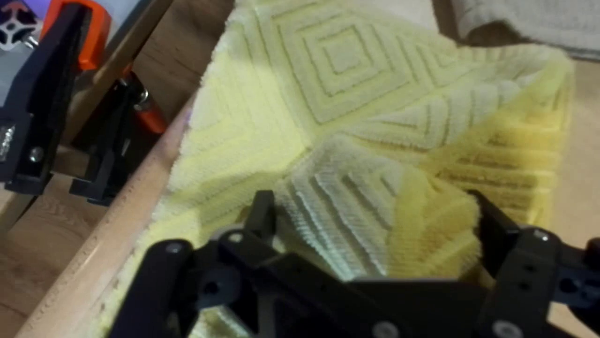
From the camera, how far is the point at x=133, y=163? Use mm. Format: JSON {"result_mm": 278}
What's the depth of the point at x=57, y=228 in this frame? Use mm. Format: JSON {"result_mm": 870}
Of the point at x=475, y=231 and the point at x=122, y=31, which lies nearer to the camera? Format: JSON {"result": "point at x=475, y=231"}
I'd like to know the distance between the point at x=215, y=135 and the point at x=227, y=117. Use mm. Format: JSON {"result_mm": 11}
